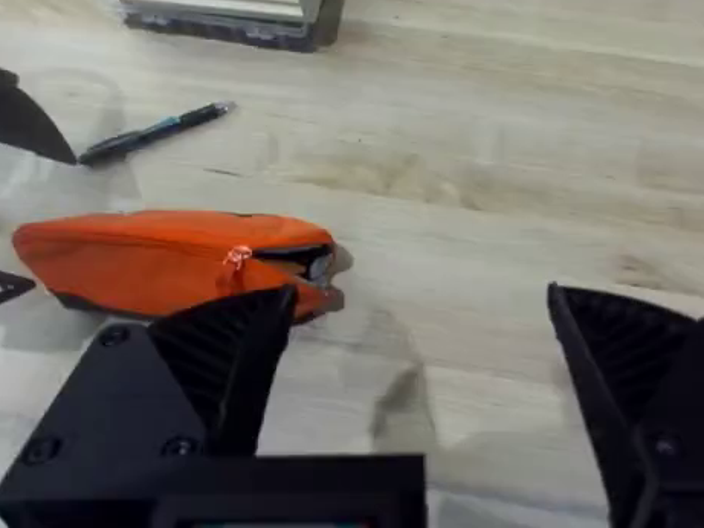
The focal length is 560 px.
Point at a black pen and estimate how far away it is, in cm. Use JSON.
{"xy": [130, 141], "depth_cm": 50.2}
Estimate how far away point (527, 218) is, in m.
0.480
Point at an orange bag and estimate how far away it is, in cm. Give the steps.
Pixel: (144, 263)
Opposite edges: (24, 262), (330, 265)
Span in the image = sqrt((330 - 24)**2 + (265 - 262)**2) = 306 px
True span ~ 22.3 cm
Depth = focal length * true span / span in the image = 560 * 22.3 / 306 = 40.8 cm
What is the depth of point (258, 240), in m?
0.384
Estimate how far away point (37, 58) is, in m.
0.542
